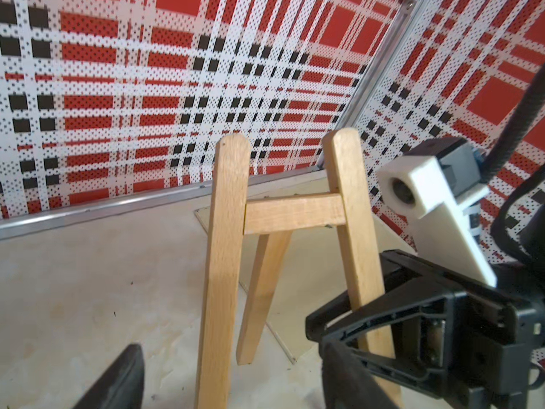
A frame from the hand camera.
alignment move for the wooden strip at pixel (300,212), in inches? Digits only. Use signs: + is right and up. 1.6, 0.2
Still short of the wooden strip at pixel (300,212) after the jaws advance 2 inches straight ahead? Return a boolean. True
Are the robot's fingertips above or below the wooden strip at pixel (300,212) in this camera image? Below
